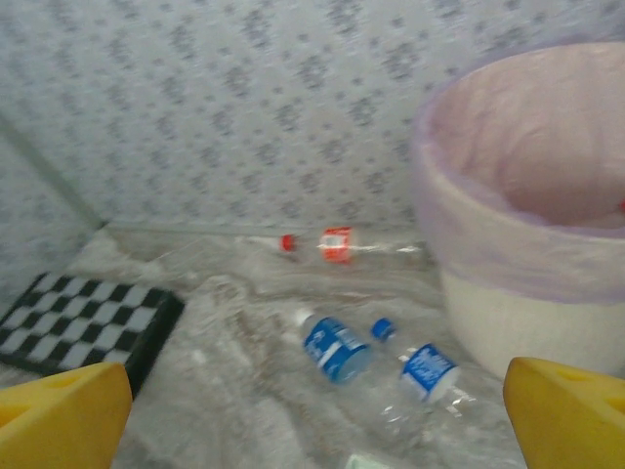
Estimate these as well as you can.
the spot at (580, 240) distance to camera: 22.9 centimeters
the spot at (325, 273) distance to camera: 64.9 centimeters
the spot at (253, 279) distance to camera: 68.1 centimeters
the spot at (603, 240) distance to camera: 22.5 centimeters
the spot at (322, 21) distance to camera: 45.0 centimeters
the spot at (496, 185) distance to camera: 46.9 centimeters
